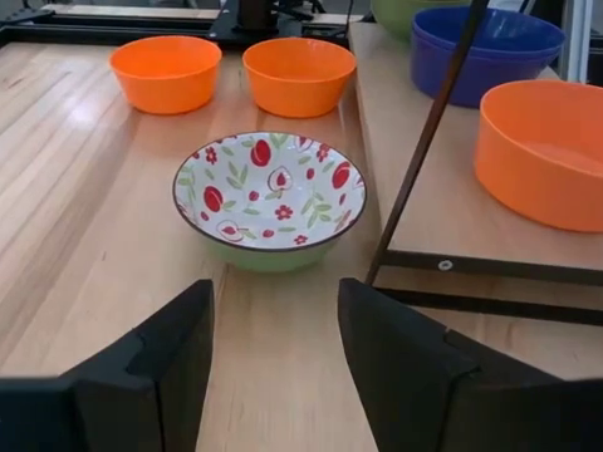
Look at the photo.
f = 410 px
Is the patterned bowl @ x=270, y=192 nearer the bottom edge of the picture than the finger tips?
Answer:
No.
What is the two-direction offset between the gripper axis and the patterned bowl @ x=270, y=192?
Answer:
The gripper should go 1.1 cm right and 2.3 cm down.
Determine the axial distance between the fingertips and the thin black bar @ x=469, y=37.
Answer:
About 6.6 cm.
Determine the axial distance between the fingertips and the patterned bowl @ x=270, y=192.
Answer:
About 20.4 cm.
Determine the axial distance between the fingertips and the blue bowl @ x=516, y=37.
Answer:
About 30.8 cm.
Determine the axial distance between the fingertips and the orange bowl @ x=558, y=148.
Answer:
About 19.4 cm.
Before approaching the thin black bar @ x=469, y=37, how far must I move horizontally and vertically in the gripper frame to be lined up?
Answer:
In the gripper's frame, pointing the fingers straight at the thin black bar @ x=469, y=37 calls for a shift of 7.3 cm right and 7.2 cm up.
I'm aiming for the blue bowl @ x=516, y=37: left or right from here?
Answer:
Right, as far as I can tell.
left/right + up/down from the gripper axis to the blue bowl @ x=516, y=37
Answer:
The alignment correction needed for the blue bowl @ x=516, y=37 in the end effector's frame is 23.8 cm right and 9.6 cm up.
